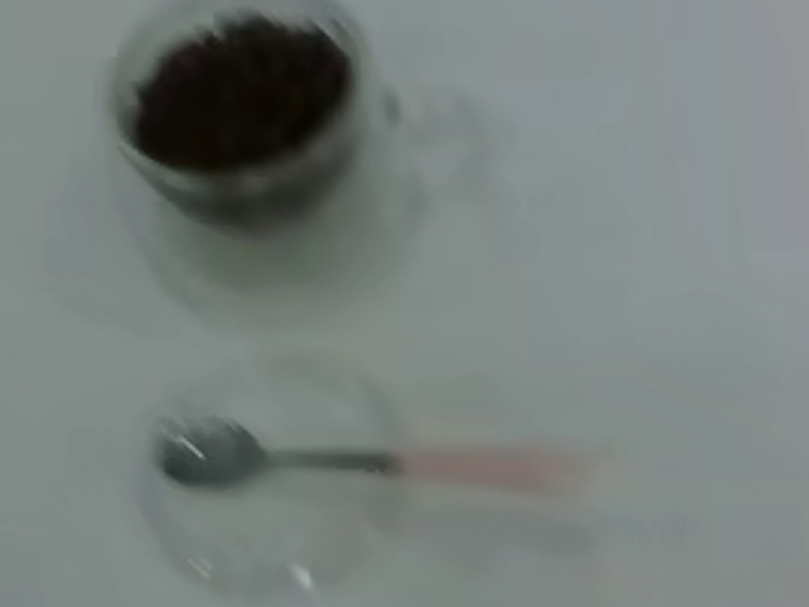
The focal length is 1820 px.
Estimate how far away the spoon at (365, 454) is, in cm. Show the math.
Physical span ~ 13.6 cm
Edge pixels: (154, 453), (578, 457)
Span in the image = sqrt((578 - 154)**2 + (457 - 453)**2) = 424 px
Depth = focal length * physical span / span in the image = 1820 * 13.6 / 424 = 58.4 cm
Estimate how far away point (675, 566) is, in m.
0.55
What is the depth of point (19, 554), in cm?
59.4
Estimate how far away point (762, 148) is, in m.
0.61
